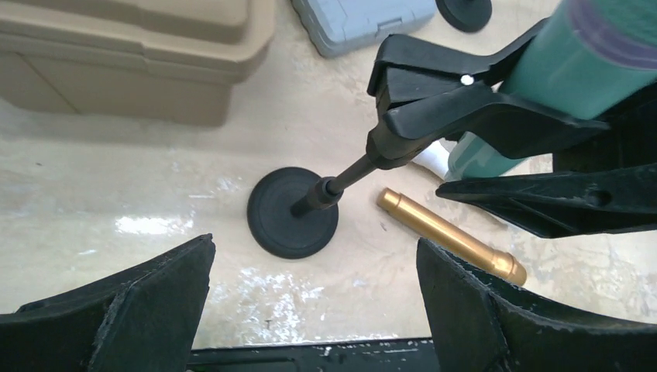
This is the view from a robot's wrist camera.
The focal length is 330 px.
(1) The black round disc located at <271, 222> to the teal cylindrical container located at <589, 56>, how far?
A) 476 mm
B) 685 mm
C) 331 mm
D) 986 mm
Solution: C
